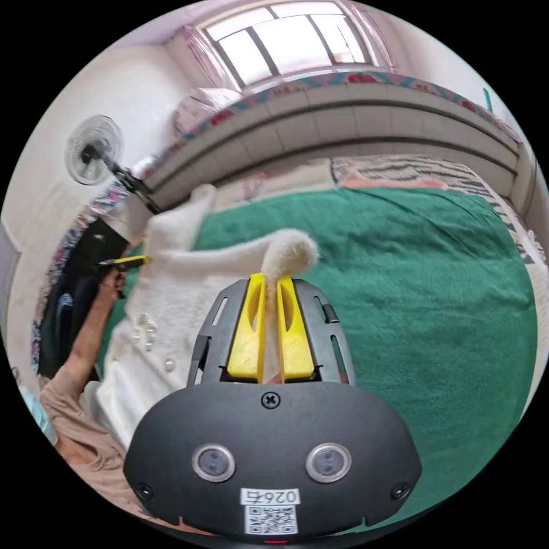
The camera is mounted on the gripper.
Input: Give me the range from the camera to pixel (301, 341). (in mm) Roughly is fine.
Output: 71 millimeters.
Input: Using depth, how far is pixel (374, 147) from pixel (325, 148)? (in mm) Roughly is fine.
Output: 340 millimeters.
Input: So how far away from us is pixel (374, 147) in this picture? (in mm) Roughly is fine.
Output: 732 millimeters.
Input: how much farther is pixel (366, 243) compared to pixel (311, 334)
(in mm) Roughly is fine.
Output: 184 millimeters.
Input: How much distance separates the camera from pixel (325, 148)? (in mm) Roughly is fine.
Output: 835 millimeters.
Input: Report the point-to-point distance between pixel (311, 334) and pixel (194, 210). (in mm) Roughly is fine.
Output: 573 millimeters.
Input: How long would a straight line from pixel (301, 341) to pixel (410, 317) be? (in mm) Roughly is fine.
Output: 207 millimeters.
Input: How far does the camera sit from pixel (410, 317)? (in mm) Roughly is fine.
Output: 176 millimeters.
